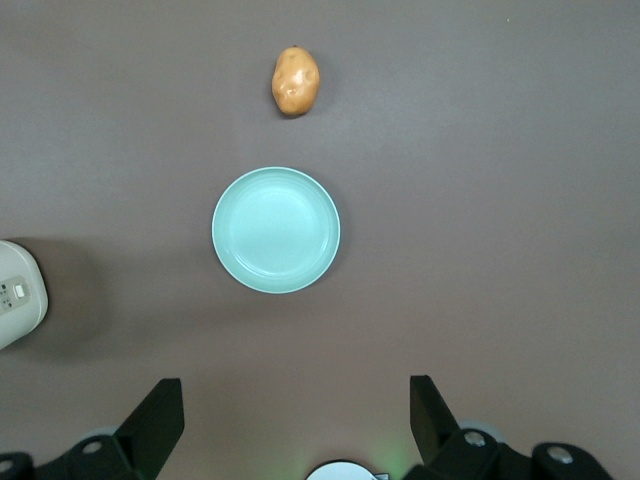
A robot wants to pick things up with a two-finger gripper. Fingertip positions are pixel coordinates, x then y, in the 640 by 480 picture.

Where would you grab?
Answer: [[266, 81], [325, 83]]

